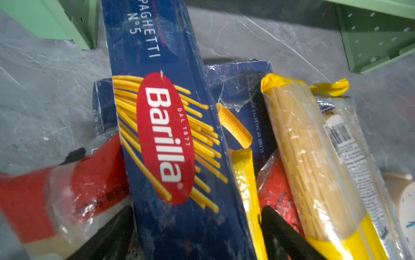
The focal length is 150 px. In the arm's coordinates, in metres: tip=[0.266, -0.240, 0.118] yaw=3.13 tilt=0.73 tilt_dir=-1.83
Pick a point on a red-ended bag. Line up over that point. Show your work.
Red-ended bag: at (44, 197)
Going straight down, the gripper lands at: (198, 215)
Gap right in the picture ≈ -0.097 m
Gap up in the picture ≈ 0.011 m
Picture right, in the arm's axes = (cos(yaw), sin(yaw)) = (cos(3.13), sin(3.13)) = (-1.000, 0.012)
Picture up, in the arm's axes = (-sin(yaw), cos(yaw)) = (-0.012, -1.000)
Move = gap right · picture right + gap up · picture up = -0.097 · (-1.000, 0.012) + 0.011 · (-0.012, -1.000) = (0.097, -0.012) m
New position = tip + move = (0.266, -0.240) + (0.097, -0.012) = (0.363, -0.252) m
Length of the move = √(0.097² + (-0.012)²) = 0.098 m
Already lined up (within 0.02 m)? 0.098 ≥ 0.02, so no
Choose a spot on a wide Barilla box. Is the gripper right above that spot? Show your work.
Wide Barilla box: at (238, 90)
Going straight down, the gripper lands at: (198, 215)
Gap right in the picture ≈ 0.058 m
Gap up in the picture ≈ 0.112 m
Picture right, in the arm's axes = (cos(yaw), sin(yaw)) = (cos(3.13), sin(3.13)) = (-1.000, 0.012)
Picture up, in the arm's axes = (-sin(yaw), cos(yaw)) = (-0.012, -1.000)
Move = gap right · picture right + gap up · picture up = 0.058 · (-1.000, 0.012) + 0.112 · (-0.012, -1.000) = (-0.059, -0.111) m
New position = tip + move = (0.266, -0.240) + (-0.059, -0.111) = (0.207, -0.351) m
Length of the move = √((-0.059)² + (-0.111)²) = 0.126 m
Lined up (within 0.02 m)? 0.126 ≥ 0.02, so no
